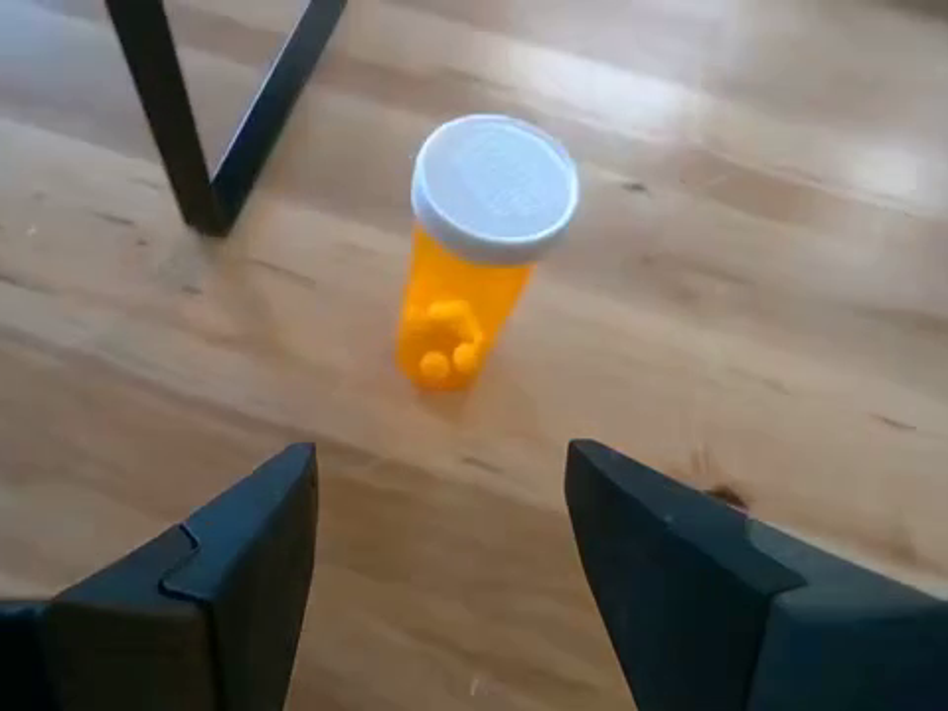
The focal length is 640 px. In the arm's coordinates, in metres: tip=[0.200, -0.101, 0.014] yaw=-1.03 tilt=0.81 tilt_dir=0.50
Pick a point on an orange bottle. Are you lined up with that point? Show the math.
Orange bottle: pixel (473, 267)
Going straight down, the gripper lands at: (434, 506)
Offset right in the image ≈ 0.002 m
Offset up in the image ≈ 0.026 m
Image right, in the arm's axes = (cos(yaw), sin(yaw)) = (cos(-1.03), sin(-1.03)) = (0.515, -0.857)
Image up, in the arm's axes = (-sin(yaw), cos(yaw)) = (0.857, 0.515)
Move = offset right · image right + offset up · image up = 0.002 · (0.515, -0.857) + 0.026 · (0.857, 0.515) = (0.023, 0.012) m
Goal = tip + move = (0.200, -0.101) + (0.023, 0.012) = (0.223, -0.089) m
Distance to move = √(0.023² + 0.012²) = 0.026 m
Lined up (within 0.02 m)? 0.026 ≥ 0.02, so no
